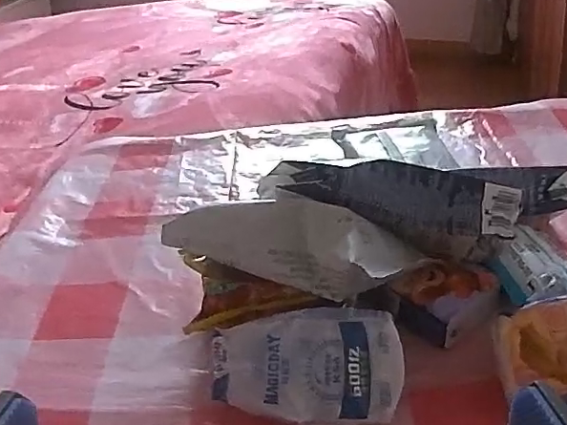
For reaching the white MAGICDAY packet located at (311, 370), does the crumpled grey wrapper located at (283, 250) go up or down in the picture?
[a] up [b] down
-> [b]
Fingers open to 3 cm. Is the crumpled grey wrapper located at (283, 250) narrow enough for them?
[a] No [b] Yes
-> [a]
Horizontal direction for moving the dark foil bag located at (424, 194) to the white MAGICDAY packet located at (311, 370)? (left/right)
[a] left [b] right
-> [a]
